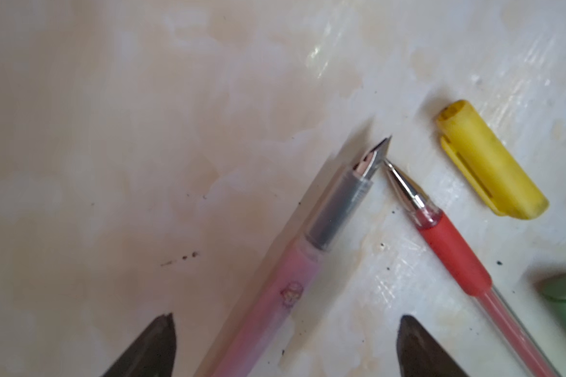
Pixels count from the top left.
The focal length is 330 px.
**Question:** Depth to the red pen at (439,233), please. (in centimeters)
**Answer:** 10.7 centimeters

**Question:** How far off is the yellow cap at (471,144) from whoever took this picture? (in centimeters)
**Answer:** 10.1 centimeters

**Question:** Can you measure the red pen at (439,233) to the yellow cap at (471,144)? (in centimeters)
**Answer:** 2.9 centimeters

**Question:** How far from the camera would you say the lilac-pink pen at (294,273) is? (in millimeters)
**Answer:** 107 millimeters

